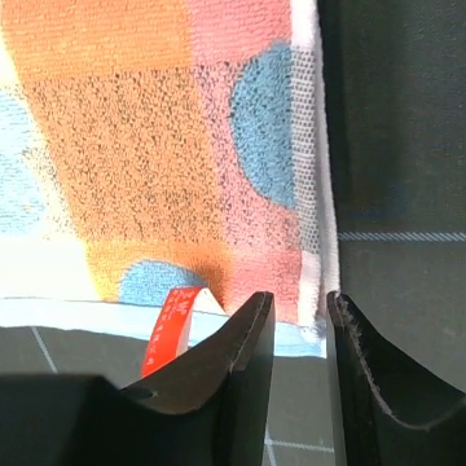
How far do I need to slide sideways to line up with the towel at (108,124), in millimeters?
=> About 63 mm to the left, I think.
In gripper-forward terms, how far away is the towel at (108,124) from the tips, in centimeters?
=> 5.4 cm along the approach axis.
